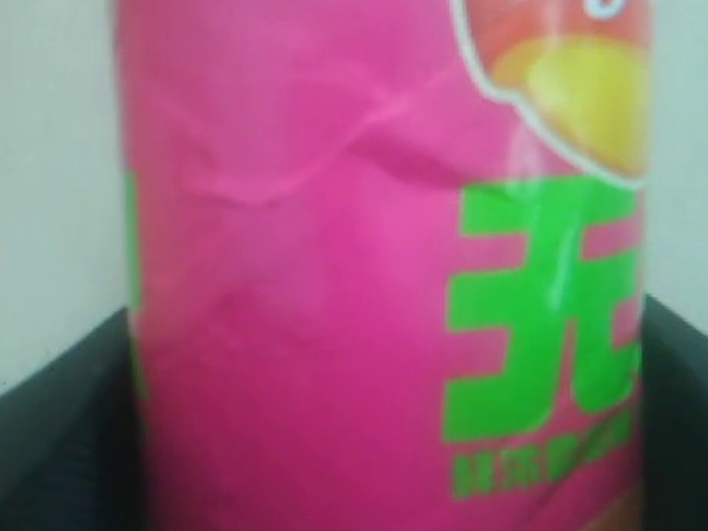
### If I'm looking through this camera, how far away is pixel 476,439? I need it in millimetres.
79 millimetres

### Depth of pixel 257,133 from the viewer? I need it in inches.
2.9 inches

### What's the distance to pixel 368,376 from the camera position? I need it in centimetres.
7.8 centimetres

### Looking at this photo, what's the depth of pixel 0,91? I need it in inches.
5.9 inches

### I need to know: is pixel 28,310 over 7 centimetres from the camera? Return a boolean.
True

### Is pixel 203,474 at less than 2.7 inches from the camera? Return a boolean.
False

